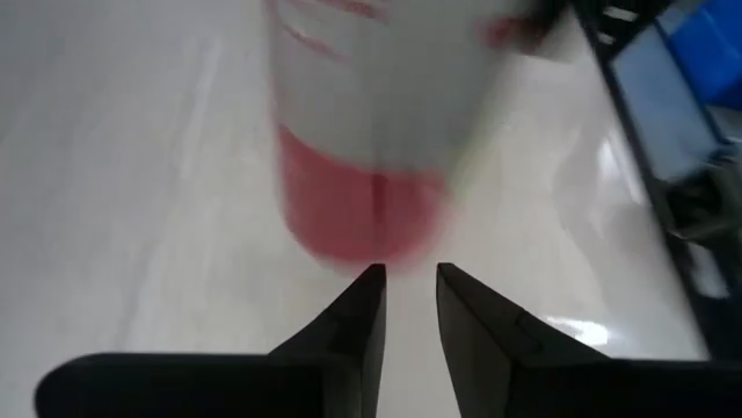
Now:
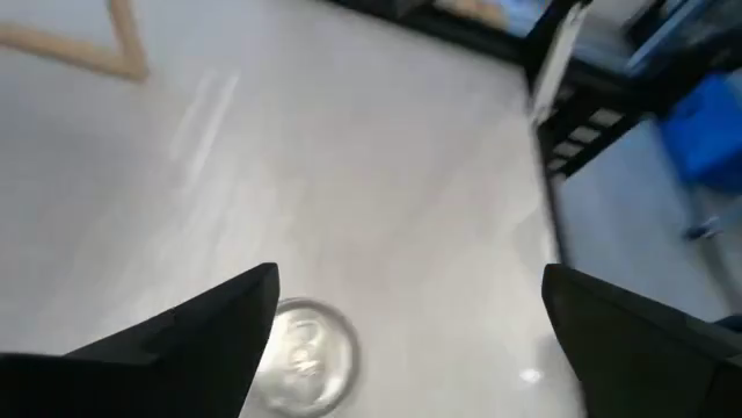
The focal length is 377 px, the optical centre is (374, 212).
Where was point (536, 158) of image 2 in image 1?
[577, 22]
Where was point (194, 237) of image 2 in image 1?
[170, 103]
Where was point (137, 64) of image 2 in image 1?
out of view
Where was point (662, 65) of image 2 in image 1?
out of view
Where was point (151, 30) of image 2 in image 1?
out of view
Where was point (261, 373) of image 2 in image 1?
[273, 253]
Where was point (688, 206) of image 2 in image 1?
[710, 130]
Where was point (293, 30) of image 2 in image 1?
out of view
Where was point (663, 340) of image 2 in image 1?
on the gripper
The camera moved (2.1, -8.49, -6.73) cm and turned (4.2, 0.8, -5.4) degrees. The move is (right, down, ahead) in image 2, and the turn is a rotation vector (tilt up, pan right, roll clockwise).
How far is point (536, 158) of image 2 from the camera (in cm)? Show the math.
Match in image 1: (577, 22)
Lens distortion: small
With the camera's turn undone = (577, 22) rotated by (-4.2, -0.8, 5.4) degrees = (579, 75)
Disparity in y = 75 - 158 = -83 px
Pixels from centre = 75 - 212 = -137 px
Depth = (focal length × move down - pixels from centre × move ahead) / disparity = (377 × (-8.49) - (-137) × (-6.73)) / (-83) = (-3200.73 - 922.01) / (-83) = -4122.74 / (-83) = 49.7 cm
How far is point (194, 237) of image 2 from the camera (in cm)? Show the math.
Match in image 1: (170, 103)
Lens distortion: small
With the camera's turn undone = (170, 103) rotated by (-4.2, -0.8, 5.4) degrees = (177, 113)
Disparity in y = 113 - 237 = -124 px
Pixels from centre = 113 - 212 = -99 px
Depth = (focal length × move down - pixels from centre × move ahead) / disparity = (377 × (-8.49) - (-99) × (-6.73)) / (-124) = (-3200.73 - 666.27) / (-124) = -3867 / (-124) = 31.2 cm
